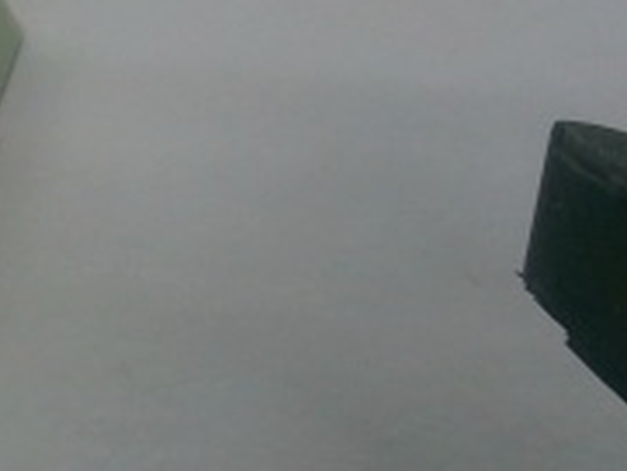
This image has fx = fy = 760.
**Question:** Estimate the distance between the camera and the spot at pixel (x=43, y=389).
1: 135 mm
2: 65 mm
3: 32 mm
**Answer:** 1

**Question:** How far does the spot at pixel (x=372, y=209) lie from the point of view of this shot?
1: 158 mm
2: 289 mm
**Answer:** 1

**Question:** Estimate the camera's range to the spot at pixel (x=164, y=431).
1: 75 mm
2: 24 mm
3: 42 mm
4: 133 mm
**Answer:** 4

**Question:** Quick one: depth of the spot at pixel (x=431, y=226)?
1: 60 mm
2: 97 mm
3: 157 mm
4: 253 mm
**Answer:** 3

